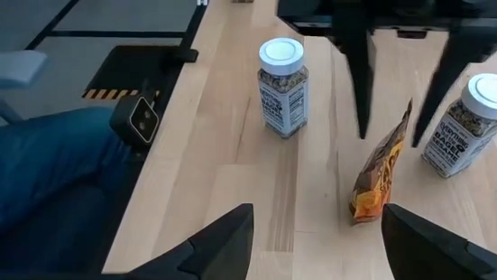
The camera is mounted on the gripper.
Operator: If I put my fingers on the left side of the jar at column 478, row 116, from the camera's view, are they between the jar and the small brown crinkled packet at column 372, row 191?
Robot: Yes
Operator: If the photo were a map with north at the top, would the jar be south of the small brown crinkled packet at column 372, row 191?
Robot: No
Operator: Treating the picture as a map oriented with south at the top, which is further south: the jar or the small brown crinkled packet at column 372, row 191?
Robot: The jar
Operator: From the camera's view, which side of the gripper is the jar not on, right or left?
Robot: Left
